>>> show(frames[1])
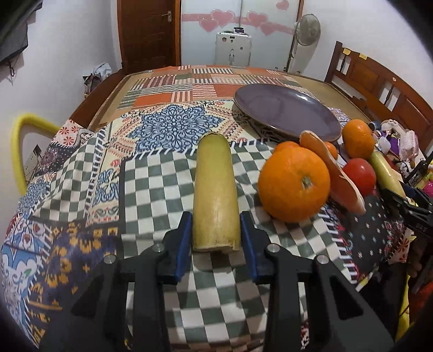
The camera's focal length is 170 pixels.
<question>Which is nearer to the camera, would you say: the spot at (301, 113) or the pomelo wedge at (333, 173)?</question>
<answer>the pomelo wedge at (333, 173)</answer>
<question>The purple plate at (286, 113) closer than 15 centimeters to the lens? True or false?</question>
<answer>false</answer>
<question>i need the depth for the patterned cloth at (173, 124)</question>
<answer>23.2 centimeters</answer>
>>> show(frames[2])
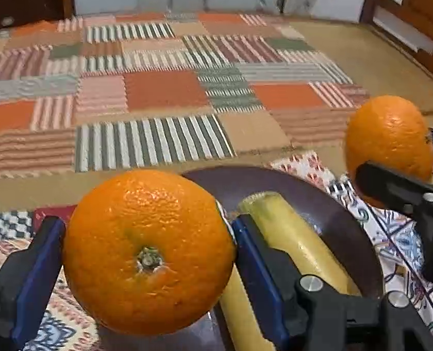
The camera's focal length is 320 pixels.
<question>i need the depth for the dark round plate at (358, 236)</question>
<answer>22.3 centimeters</answer>
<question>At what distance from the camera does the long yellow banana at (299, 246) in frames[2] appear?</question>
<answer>19.1 centimeters</answer>
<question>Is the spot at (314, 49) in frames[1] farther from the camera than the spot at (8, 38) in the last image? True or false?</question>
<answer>true</answer>
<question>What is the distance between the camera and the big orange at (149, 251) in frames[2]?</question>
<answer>9.2 centimeters</answer>
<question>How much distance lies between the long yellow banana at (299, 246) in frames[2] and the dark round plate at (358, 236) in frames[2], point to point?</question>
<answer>6.5 centimeters</answer>
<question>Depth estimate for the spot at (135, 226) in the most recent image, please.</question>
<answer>9.4 centimeters</answer>
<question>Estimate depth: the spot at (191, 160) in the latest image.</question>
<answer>55.8 centimeters</answer>
